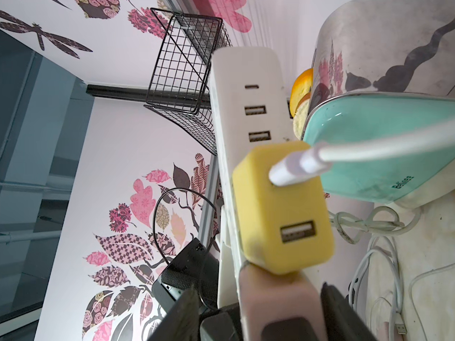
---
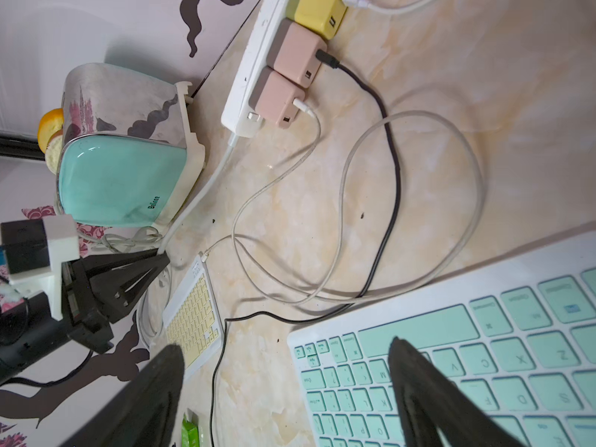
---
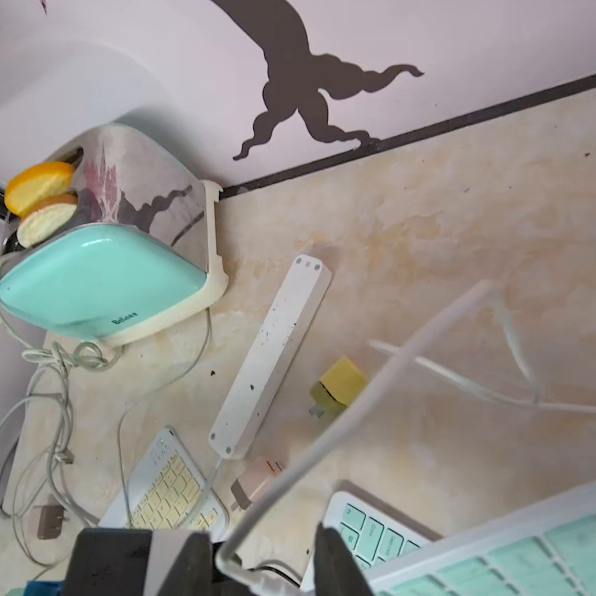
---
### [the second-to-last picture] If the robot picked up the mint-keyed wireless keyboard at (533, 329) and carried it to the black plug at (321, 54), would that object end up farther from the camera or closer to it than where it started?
farther

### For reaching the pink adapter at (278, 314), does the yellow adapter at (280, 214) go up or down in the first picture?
down

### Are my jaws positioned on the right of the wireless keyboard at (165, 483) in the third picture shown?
Yes

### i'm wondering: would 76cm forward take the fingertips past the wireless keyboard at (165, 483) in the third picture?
Yes

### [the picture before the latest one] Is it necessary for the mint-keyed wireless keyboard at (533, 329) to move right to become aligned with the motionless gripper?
No

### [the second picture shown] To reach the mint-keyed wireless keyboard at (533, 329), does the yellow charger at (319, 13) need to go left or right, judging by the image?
right

